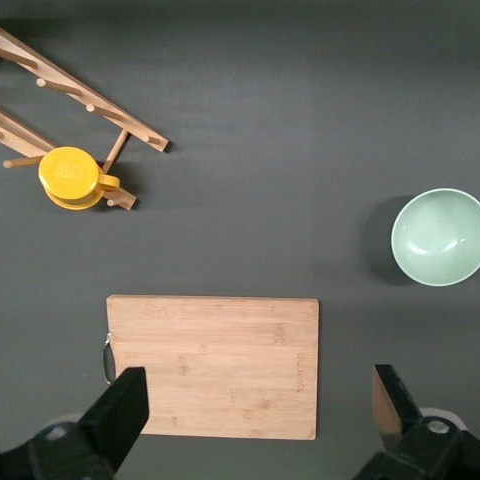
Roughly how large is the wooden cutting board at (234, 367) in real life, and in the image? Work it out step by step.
Actual span ~ 32.3 cm
Edge pixels: (116, 365), (316, 369)
Span in pixels = sqrt((316 - 116)**2 + (369 - 365)**2) = 200 px
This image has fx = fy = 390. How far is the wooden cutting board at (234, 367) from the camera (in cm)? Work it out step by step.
Depth = focal length * actual span / span in pixels = 390 * 32.3 / 200 = 63.0 cm
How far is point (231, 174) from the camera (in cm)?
57.3
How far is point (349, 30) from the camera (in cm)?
53.1
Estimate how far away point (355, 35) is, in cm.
53.2
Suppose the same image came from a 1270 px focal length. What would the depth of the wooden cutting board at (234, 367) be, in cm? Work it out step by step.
Depth = focal length * actual span / span in pixels = 1270 * 32.3 / 200 = 205.1 cm
